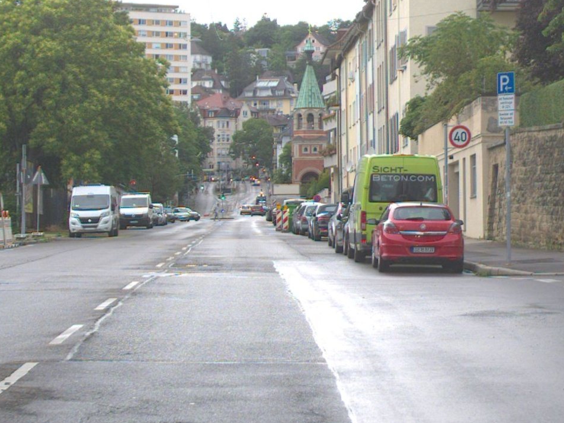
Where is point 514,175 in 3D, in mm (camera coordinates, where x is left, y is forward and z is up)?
(-7175, 62633, 1101)

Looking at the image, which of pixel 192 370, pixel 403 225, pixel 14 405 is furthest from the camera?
pixel 403 225

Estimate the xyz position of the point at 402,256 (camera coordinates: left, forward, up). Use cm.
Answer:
(-238, 3998, -88)

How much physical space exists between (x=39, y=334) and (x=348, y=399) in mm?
7192

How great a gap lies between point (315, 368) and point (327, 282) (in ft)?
56.8

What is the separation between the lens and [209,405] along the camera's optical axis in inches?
580

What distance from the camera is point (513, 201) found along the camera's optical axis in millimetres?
62650

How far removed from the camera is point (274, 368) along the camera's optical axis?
1742cm

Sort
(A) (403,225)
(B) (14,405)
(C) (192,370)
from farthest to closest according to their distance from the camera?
(A) (403,225)
(C) (192,370)
(B) (14,405)

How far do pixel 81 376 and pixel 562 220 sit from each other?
3539cm

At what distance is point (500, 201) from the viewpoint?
208 feet

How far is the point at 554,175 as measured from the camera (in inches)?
2096

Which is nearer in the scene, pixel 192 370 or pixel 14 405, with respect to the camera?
pixel 14 405

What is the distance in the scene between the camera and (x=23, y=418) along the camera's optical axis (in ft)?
44.6

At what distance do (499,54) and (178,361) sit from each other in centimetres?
5036

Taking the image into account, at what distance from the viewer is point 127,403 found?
47.5ft

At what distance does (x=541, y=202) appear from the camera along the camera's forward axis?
180 ft

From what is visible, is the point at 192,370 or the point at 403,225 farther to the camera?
the point at 403,225

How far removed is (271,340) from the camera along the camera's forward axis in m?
20.5

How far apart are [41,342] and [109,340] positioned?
722mm

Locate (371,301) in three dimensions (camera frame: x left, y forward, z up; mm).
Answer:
(-1216, 27488, -1219)

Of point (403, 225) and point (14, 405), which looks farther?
point (403, 225)

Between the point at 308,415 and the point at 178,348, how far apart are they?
5679 mm
